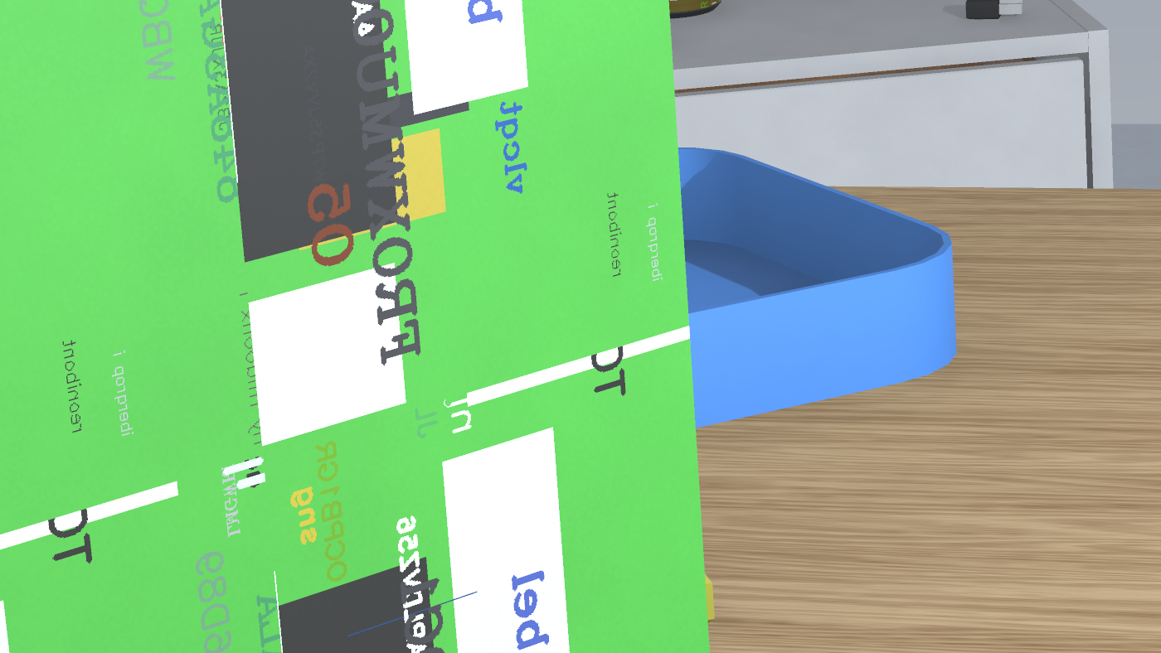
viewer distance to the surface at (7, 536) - 23 inches.
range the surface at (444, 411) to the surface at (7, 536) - 3 inches.
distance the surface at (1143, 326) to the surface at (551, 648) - 25 inches.
